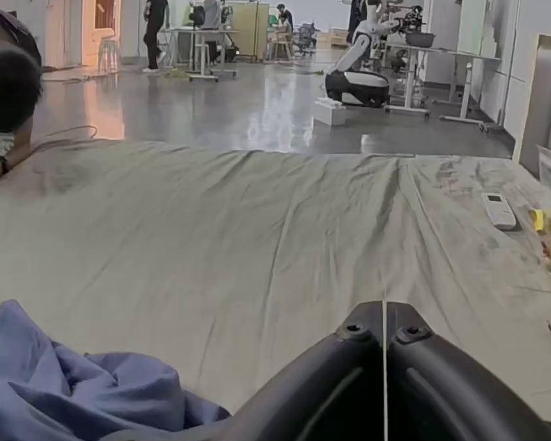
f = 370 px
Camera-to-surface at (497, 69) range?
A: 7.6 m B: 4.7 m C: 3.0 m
C
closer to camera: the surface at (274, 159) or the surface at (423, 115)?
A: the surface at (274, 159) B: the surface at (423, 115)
A
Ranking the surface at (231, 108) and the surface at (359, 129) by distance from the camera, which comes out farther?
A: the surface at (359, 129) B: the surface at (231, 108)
B
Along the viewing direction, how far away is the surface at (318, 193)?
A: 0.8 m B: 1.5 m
A
